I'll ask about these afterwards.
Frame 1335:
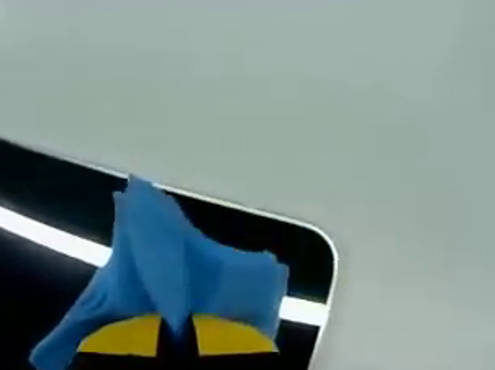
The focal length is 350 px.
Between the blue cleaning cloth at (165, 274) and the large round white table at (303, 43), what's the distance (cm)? 16.8
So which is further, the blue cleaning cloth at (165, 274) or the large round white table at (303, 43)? large round white table
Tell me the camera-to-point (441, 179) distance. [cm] 17.0
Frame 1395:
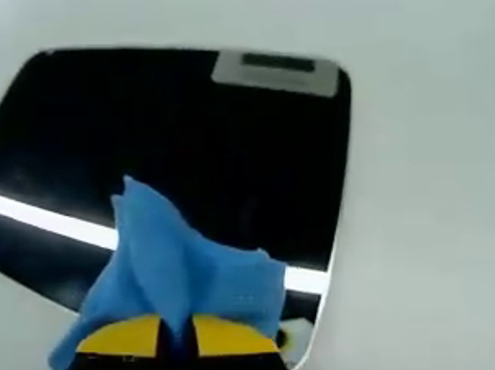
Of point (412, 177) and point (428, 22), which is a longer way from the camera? point (428, 22)
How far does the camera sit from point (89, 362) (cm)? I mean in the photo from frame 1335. 7.5
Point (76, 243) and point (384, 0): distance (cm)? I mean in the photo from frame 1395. 25.0
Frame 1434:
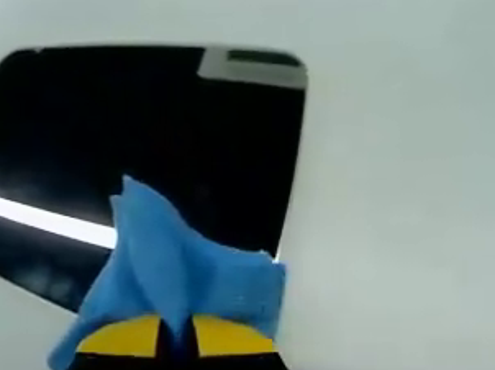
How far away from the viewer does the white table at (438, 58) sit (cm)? 18.7
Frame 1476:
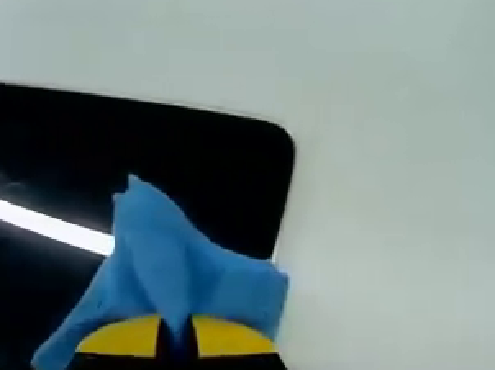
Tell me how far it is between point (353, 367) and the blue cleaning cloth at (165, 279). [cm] 8.8
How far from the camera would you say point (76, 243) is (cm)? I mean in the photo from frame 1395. 14.9
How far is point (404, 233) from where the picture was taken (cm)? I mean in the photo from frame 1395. 14.5
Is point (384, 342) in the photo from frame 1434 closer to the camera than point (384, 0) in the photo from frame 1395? yes
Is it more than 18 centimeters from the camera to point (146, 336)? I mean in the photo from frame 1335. no
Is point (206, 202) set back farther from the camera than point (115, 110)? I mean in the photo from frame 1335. no
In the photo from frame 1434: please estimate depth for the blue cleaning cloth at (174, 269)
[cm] 11.4
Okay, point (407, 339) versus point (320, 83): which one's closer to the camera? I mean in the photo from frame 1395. point (407, 339)
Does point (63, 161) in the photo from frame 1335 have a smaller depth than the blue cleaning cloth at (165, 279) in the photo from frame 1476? no
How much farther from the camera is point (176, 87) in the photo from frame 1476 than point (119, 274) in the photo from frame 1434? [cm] 7.0
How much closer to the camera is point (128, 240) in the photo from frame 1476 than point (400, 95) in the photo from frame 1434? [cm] 5.8
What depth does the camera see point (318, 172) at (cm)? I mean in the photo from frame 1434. 16.1
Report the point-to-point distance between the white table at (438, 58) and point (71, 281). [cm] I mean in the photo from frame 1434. 24.2
